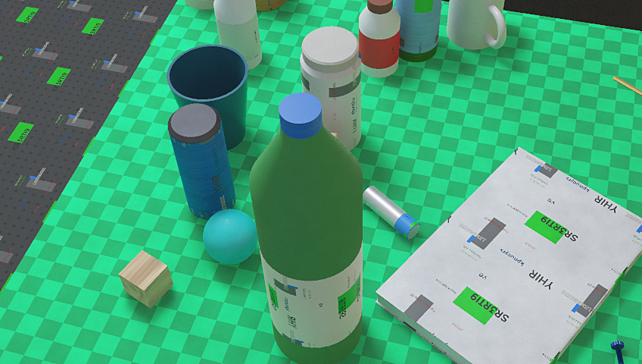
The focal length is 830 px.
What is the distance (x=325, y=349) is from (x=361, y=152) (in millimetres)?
274

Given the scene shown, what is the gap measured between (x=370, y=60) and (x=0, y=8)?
1.827 m

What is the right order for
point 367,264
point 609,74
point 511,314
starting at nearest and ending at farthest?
1. point 511,314
2. point 367,264
3. point 609,74

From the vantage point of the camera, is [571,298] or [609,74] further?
[609,74]

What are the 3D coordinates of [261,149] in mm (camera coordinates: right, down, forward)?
(-69, -38, 971)

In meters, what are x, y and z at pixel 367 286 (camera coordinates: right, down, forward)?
(0.048, 0.106, 0.850)

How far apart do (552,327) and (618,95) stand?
35.2cm

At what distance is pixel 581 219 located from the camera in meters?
0.868

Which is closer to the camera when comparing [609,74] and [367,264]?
[367,264]

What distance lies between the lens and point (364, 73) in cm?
104.3

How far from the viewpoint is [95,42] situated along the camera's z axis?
2.378 m

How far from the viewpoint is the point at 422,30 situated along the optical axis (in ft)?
3.323

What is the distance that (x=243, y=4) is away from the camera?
98.3 cm

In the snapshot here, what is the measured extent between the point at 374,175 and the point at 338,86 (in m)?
0.124

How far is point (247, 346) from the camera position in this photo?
813mm

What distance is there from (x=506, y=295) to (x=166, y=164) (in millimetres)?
409

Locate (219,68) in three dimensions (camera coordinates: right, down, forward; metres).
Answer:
(-0.117, -0.131, 0.960)

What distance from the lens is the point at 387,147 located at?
3.170 feet

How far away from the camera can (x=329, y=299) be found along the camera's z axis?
70.4 centimetres

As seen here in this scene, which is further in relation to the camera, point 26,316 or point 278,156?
point 26,316

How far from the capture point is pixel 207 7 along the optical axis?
3.713 feet

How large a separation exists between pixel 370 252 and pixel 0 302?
15.15 inches

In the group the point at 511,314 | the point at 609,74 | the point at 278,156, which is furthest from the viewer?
the point at 609,74
